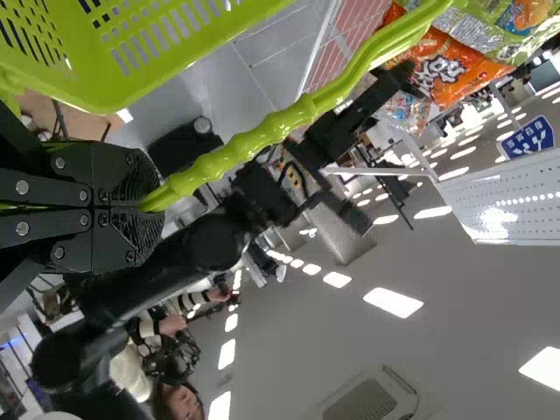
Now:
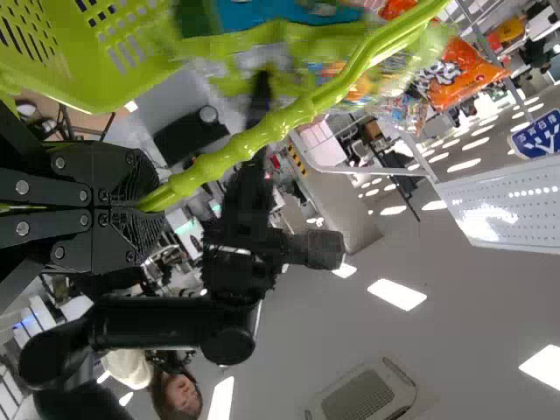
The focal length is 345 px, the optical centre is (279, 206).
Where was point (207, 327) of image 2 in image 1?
moved
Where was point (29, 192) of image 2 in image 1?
on the gripper
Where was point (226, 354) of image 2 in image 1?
moved
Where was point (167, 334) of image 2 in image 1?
moved
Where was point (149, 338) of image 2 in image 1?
moved
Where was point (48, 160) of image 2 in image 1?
on the gripper
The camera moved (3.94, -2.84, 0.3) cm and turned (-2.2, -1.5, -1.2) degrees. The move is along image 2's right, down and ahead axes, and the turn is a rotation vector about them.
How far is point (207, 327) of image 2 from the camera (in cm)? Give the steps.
Same point in image 1: it moved, so can't triangulate
Depth by eye ≈ 45.1 cm
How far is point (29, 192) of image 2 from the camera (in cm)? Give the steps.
Same point in image 1: it moves with the camera, so can't triangulate
Depth by eye ≈ 12.5 cm
